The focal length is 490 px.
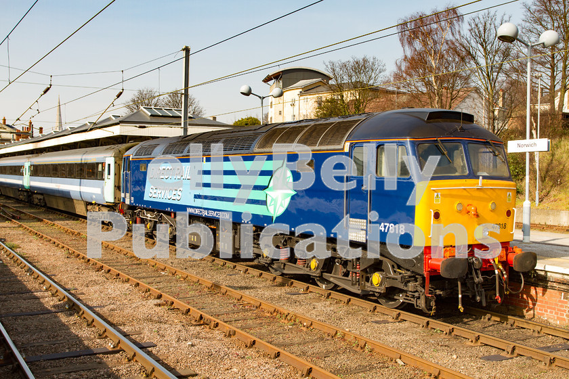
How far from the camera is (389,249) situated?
8.48 meters

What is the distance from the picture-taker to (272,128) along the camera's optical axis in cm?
1202

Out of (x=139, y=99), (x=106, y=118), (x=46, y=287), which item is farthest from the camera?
(x=139, y=99)

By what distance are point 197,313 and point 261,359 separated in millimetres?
2342

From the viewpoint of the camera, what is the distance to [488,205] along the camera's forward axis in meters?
8.55

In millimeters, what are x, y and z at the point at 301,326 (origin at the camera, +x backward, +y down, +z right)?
(-8508, 2392, 289)

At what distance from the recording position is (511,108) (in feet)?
97.5

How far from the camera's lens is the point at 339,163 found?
9.39 metres

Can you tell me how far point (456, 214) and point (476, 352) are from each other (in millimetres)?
2204

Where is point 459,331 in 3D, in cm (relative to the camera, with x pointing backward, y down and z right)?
(-795, 231, 285)

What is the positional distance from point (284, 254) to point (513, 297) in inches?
193

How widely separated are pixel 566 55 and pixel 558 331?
77.7ft

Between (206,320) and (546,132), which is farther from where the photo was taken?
(546,132)

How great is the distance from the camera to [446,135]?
850cm

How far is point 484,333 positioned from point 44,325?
7.60 metres

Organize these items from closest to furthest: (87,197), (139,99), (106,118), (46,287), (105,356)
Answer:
(105,356) → (46,287) → (87,197) → (106,118) → (139,99)

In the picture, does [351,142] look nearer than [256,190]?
Yes

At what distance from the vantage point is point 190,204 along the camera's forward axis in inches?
574

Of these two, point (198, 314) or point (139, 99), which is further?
point (139, 99)

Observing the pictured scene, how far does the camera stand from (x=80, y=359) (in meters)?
6.97

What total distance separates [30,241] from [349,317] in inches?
559

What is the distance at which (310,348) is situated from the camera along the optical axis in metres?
7.45

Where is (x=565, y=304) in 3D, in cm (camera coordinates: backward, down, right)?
(-880, 208, 508)
